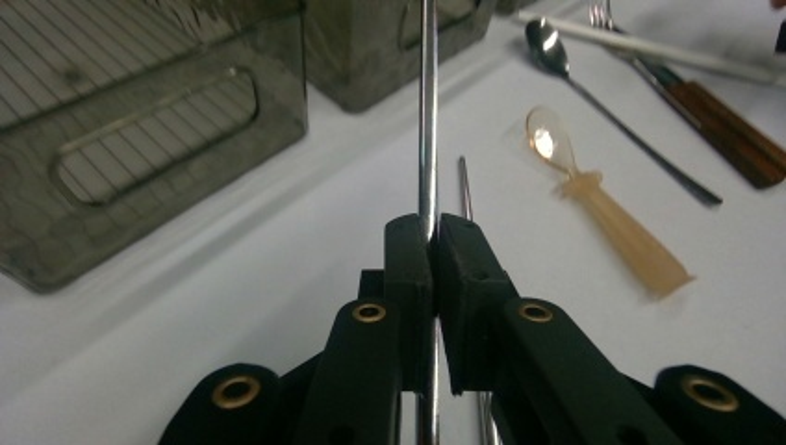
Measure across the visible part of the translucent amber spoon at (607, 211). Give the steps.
Real span ≈ 13.7 cm
Opposite edges: (528, 116), (673, 289)
Span in pixels = √((673 − 528)² + (289 − 116)²) = 226 px
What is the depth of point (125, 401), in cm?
15.2
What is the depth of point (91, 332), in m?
0.16
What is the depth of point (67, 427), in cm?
14.5
